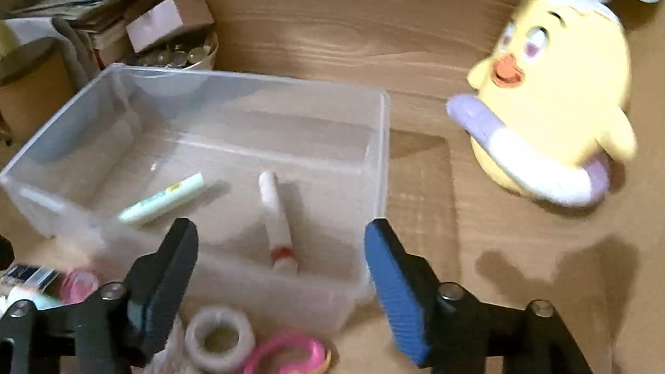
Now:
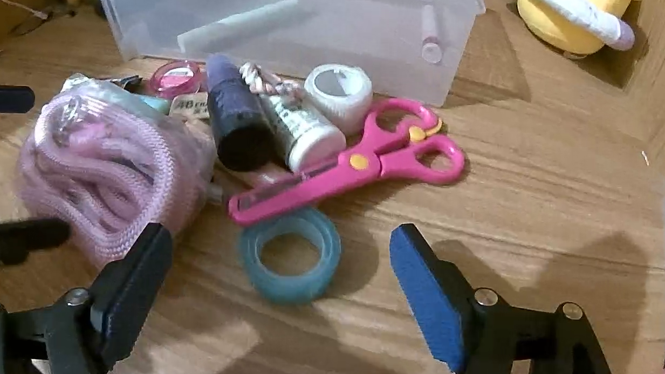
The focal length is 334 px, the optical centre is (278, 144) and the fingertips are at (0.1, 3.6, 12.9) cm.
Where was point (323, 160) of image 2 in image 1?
out of view
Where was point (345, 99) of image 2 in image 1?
[224, 352]
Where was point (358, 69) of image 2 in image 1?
[241, 316]
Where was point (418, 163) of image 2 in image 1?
out of view
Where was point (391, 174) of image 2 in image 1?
out of view
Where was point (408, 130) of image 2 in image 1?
out of view
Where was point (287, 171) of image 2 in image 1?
out of view
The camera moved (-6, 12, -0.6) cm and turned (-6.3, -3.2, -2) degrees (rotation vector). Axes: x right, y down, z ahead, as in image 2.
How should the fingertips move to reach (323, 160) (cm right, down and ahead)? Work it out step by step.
In image 1: out of view, so can't triangulate
Depth by eye ~ 15.1 cm
Right of the camera = (x - centre x) * depth / focal length = (323 - 278) * 15.1 / 334 = 2.0 cm
Down from the camera = (y - centre y) * depth / focal length = (160 - 144) * 15.1 / 334 = 0.7 cm
From the fingertips = (right, down, depth) - fingertips = (2.0, 0.7, 15.1) - (0.1, 3.6, 12.9) = (1.9, -2.9, 2.2) cm
Between the fingers? no
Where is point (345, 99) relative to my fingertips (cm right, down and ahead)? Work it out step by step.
In image 1: (224, 352)
Lens distortion: too large to triangulate
Depth by eye ~ 16.9 cm
Right of the camera = (x - centre x) * depth / focal length = (345 - 278) * 16.9 / 334 = 3.4 cm
Down from the camera = (y - centre y) * depth / focal length = (99 - 144) * 16.9 / 334 = -2.3 cm
From the fingertips = (right, down, depth) - fingertips = (3.4, -2.3, 16.9) - (0.1, 3.6, 12.9) = (3.3, -5.9, 4.0) cm
Between the fingers? no
